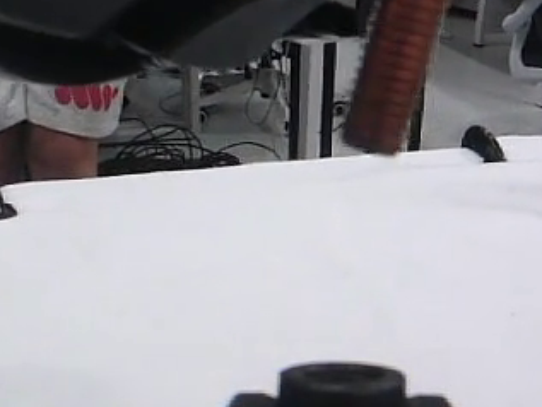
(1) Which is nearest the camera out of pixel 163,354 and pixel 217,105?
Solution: pixel 163,354
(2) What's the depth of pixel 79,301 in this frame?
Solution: ~0.488m
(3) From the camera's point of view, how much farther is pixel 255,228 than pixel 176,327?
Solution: ~0.123m
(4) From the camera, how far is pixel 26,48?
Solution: ~0.135m
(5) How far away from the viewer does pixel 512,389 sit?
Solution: ~0.411m
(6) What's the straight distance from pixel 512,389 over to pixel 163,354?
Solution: ~0.180m
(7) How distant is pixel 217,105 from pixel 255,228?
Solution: ~2.549m
